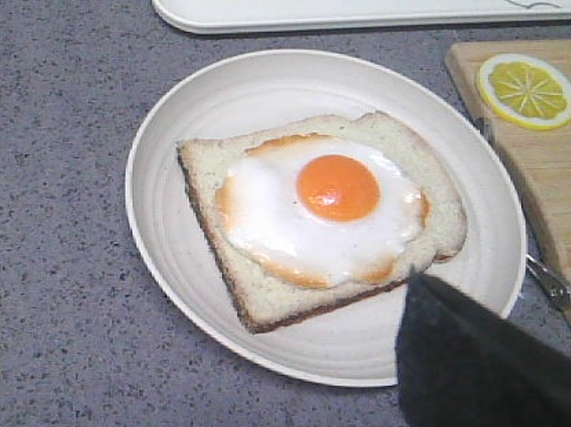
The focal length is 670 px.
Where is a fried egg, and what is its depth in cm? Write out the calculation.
Pixel: (317, 207)
Endpoints: (245, 153), (393, 263)
Size in pixels = √((393 - 245)² + (263 - 153)²) = 184 px
True size ≈ 9.0 cm
Distance from the camera = focal length · true size / size in pixels = 670 · 9.0 / 184 = 32.8 cm
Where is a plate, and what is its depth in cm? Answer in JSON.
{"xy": [253, 91], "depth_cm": 39.6}
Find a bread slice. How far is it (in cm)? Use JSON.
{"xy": [268, 303], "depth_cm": 30.8}
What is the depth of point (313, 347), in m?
0.311
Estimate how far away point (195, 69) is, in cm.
41.9
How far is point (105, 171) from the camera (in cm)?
36.6
